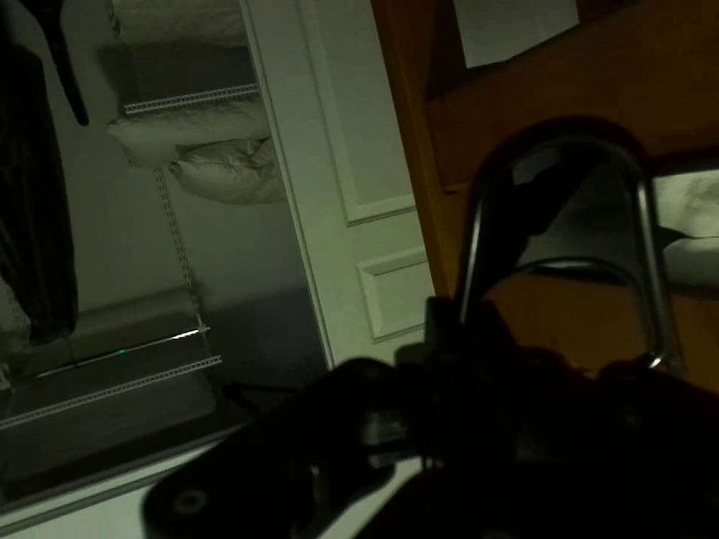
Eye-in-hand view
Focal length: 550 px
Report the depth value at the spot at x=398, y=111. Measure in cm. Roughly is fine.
57cm
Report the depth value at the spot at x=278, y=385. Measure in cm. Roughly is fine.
201cm
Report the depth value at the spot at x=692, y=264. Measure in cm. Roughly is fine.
32cm
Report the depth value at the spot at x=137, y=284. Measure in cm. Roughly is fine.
185cm
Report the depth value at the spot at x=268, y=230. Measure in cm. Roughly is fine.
196cm
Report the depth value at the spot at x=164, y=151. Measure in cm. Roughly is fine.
155cm
